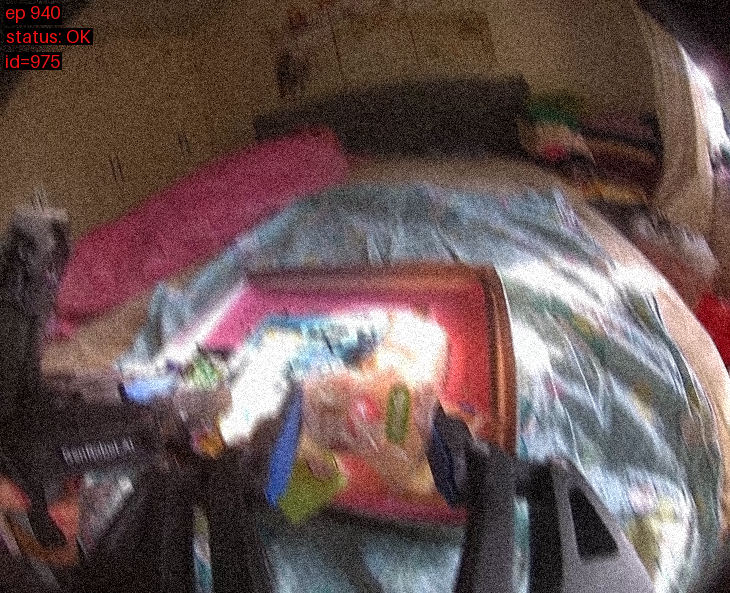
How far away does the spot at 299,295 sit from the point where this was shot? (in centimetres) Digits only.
31.9
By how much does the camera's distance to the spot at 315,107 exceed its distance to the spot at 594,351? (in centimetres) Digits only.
154.6
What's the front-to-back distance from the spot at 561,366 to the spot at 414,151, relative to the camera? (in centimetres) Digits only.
144.0
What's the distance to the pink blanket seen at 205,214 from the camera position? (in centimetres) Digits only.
59.0
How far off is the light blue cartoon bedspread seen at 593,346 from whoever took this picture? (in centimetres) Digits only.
17.0
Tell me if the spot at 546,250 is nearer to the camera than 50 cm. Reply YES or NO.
YES.
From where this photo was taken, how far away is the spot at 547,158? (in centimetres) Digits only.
104.5
